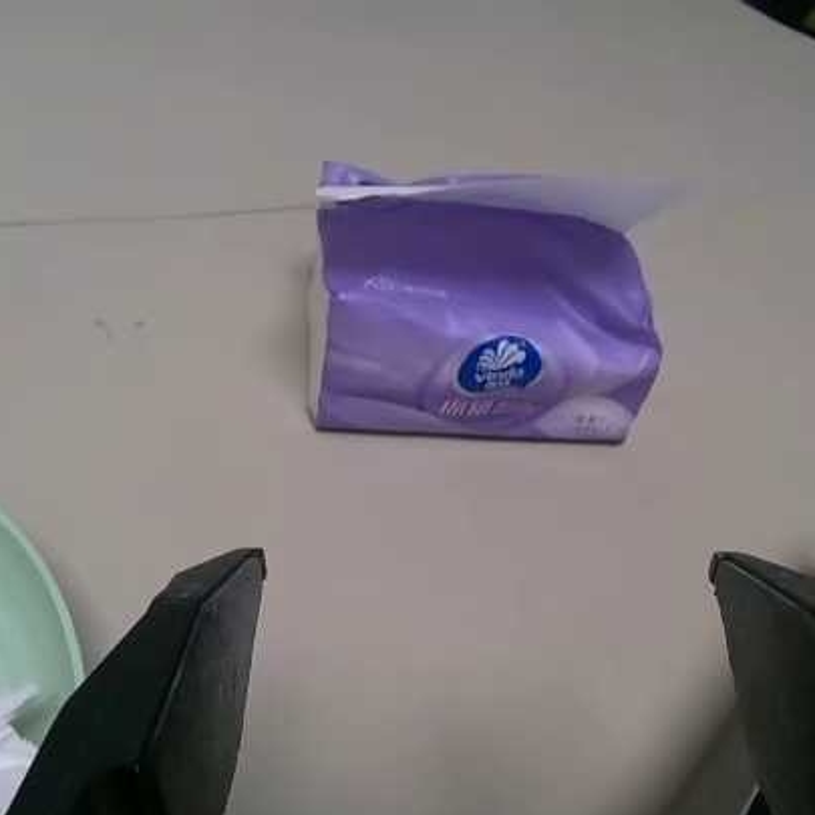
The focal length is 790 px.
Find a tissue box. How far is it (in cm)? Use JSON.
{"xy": [481, 302], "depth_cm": 24.8}
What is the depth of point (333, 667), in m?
0.21
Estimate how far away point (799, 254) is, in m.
0.44
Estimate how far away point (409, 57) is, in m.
0.55
